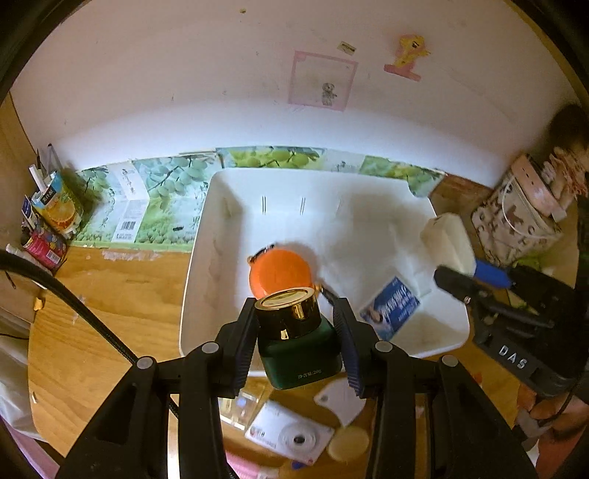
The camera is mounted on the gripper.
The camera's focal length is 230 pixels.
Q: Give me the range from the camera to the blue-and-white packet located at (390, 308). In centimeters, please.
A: 25.9 cm
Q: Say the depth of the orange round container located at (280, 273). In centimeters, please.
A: 25.9 cm
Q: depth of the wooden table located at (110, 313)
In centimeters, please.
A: 24.7 cm
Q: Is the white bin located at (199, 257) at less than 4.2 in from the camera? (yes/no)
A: No
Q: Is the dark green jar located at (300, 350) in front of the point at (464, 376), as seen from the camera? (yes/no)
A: No
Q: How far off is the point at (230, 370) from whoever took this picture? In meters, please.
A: 0.068 m
